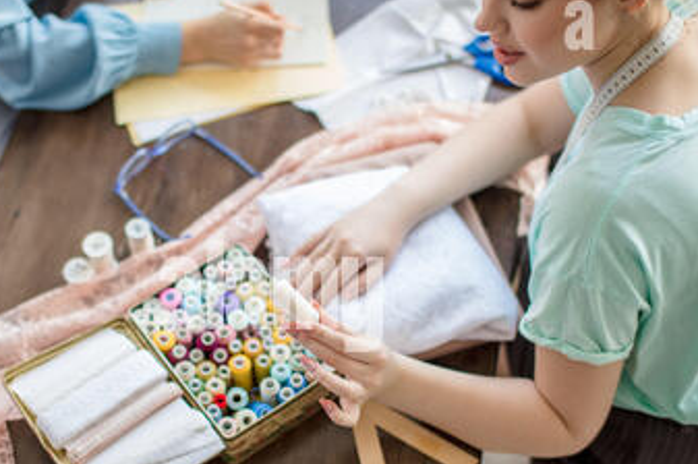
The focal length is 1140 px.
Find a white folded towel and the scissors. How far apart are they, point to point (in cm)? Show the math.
White folded towel: at (413, 278), depth ~ 154.3 cm
Scissors: at (462, 56), depth ~ 187.6 cm
Offset in the image plane ~ 39.8 cm
Depth offset = 187.6 - 154.3 = 33.3 cm
Total distance = sqrt(offset in the image plane**2 + depth offset**2) = sqrt(39.8**2 + 33.3**2) = 51.9 cm
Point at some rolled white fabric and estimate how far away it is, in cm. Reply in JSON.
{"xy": [152, 444], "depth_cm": 139.8}
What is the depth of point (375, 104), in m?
1.818
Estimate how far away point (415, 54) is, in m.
1.889
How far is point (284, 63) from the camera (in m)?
1.871
